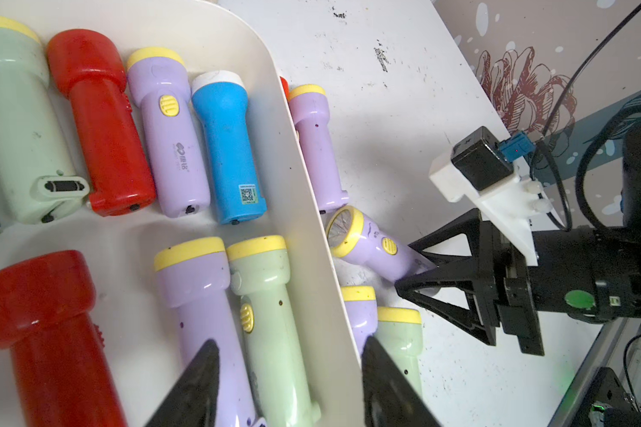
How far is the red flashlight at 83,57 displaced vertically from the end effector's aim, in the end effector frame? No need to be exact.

72 mm up

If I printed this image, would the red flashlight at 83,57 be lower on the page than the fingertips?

no

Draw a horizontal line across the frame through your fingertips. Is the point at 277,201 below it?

no

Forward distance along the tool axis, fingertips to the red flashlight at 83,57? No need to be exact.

150 mm

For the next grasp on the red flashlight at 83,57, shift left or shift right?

left

